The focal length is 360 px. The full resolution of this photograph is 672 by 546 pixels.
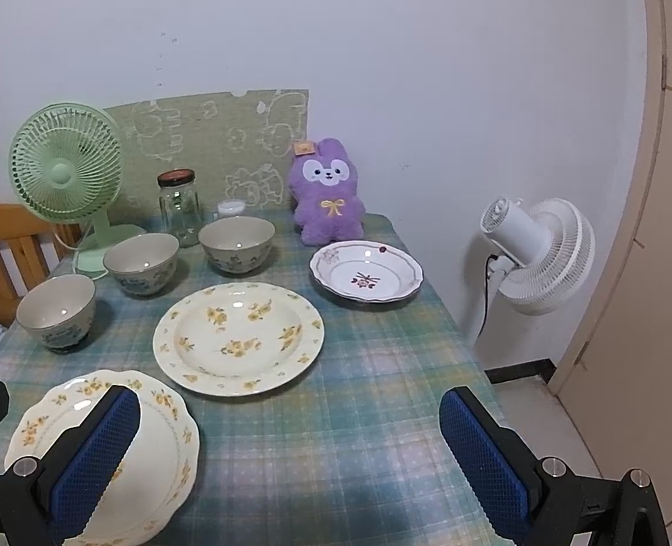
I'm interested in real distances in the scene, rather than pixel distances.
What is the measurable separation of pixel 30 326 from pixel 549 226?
3.286 feet

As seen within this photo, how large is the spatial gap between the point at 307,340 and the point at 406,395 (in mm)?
130

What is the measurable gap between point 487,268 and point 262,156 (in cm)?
55.9

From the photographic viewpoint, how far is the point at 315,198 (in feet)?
2.161

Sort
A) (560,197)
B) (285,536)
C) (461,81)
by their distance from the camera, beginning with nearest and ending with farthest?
(285,536)
(461,81)
(560,197)

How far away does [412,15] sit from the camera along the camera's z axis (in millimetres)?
604

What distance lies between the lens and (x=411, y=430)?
34.3cm

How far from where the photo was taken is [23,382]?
1.060 feet

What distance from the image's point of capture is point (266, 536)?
0.778ft

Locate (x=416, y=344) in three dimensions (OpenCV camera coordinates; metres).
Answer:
(0.107, 0.092, 0.459)

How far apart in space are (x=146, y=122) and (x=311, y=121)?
34.7 cm

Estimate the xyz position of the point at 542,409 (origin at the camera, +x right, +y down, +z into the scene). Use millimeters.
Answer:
(847, 527, 1201)

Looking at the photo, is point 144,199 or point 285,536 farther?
point 144,199

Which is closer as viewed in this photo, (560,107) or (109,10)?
(109,10)

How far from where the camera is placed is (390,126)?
2.404ft

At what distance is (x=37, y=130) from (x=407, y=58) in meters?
0.708

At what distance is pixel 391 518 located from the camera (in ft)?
0.852

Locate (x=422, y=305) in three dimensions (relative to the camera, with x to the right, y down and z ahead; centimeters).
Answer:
(13.1, 4.9, 53.1)

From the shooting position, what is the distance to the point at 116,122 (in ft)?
1.997

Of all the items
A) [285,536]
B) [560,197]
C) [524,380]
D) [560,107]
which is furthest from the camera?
[524,380]

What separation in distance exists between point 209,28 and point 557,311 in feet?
4.510

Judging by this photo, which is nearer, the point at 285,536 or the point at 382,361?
the point at 285,536

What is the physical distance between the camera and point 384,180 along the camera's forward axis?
0.796m
